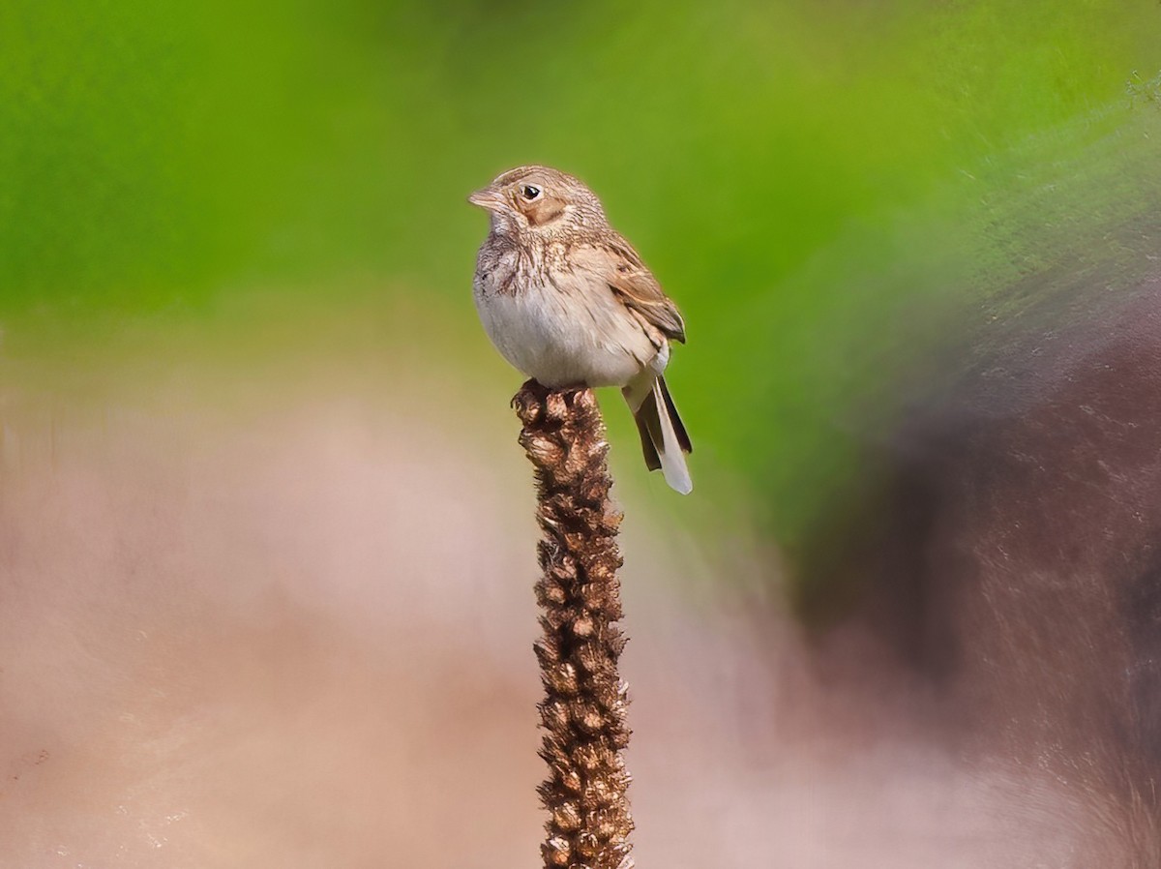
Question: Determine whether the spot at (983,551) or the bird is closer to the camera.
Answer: the bird

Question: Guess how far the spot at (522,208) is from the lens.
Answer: 55.0 cm.

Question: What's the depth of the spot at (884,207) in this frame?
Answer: Looks like 72.8 cm.

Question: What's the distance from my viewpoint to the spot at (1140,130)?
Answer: It's about 66.0 cm away.

